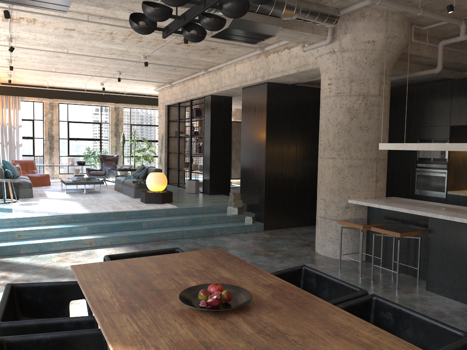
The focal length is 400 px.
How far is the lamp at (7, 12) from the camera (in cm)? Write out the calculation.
Endpoints: (9, 5), (9, 19)
Real size ≈ 18.9 cm
Size in pixels = 19 − 5 = 14 px
Depth = focal length × real size / size in pixels = 400 × 18.9 / 14 = 540.0 cm
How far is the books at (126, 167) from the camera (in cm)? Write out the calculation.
Endpoints: (117, 166), (133, 167)
Real size ≈ 44.6 cm
Size in pixels = √((133 − 117)² + (167 − 166)²) = 16 px
Depth = focal length × real size / size in pixels = 400 × 44.6 / 16 = 1115.0 cm
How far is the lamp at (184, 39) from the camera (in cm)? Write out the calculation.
Endpoints: (181, 27), (184, 43)
Real size ≈ 27.3 cm
Size in pixels = √((184 − 181)² + (43 − 27)²) = 16 px
Depth = focal length × real size / size in pixels = 400 × 27.3 / 16 = 682.5 cm
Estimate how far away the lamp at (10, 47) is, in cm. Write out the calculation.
Endpoints: (8, 37), (11, 52)
Real size ≈ 29.3 cm
Size in pixels = √((11 − 8)² + (52 − 37)²) = 15 px
Depth = focal length × real size / size in pixels = 400 × 29.3 / 15 = 781.3 cm
